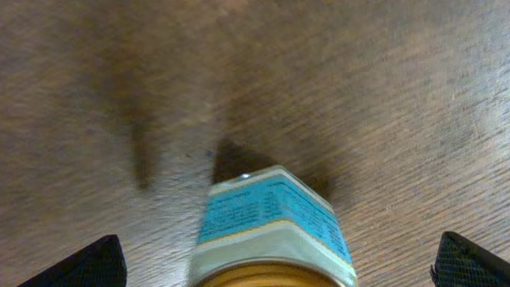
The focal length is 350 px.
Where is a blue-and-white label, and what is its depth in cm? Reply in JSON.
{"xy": [268, 201], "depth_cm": 9.4}
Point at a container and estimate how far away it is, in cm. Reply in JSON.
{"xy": [272, 271], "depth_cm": 7.1}
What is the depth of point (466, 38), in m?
0.102
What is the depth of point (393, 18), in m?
0.101
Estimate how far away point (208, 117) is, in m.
0.109
